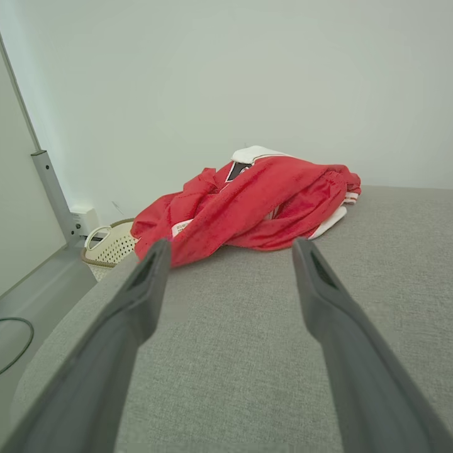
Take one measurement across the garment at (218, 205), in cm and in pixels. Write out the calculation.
True size ≈ 32.3 cm
Opposite edges: (135, 219), (360, 182)
Size in the image = √((360 - 135)² + (219 - 182)²) = 228 px
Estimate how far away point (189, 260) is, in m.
0.34
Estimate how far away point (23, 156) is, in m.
0.83
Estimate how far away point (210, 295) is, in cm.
30.9
